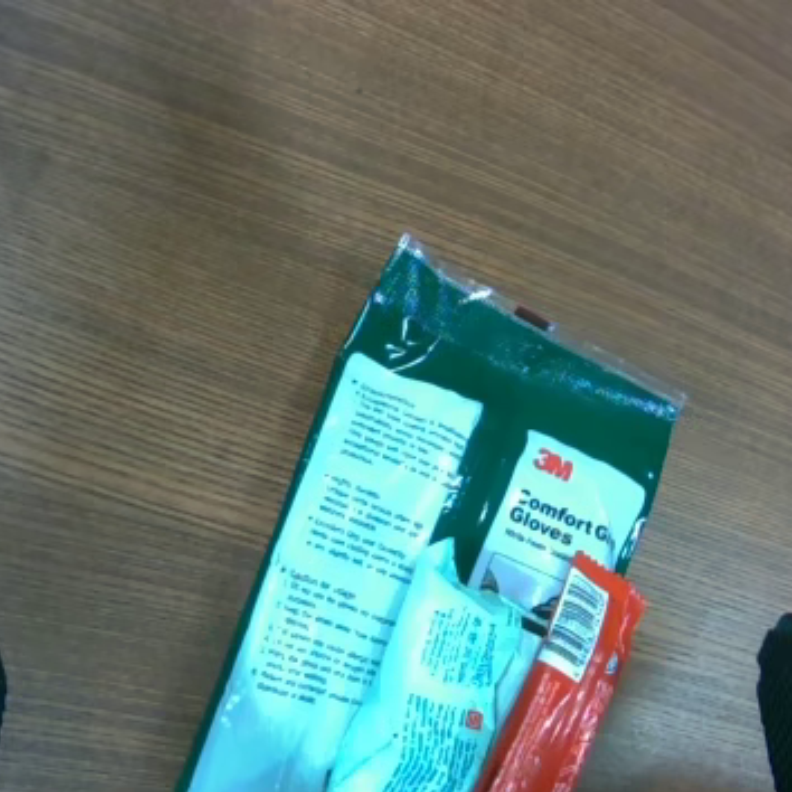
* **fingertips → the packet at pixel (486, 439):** 17.2 cm
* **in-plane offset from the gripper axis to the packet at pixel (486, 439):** right: 3.8 cm, then down: 5.4 cm
